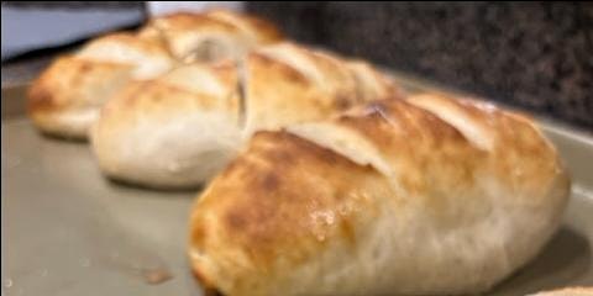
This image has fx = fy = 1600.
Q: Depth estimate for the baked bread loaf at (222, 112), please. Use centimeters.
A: Approximately 83.0 cm.
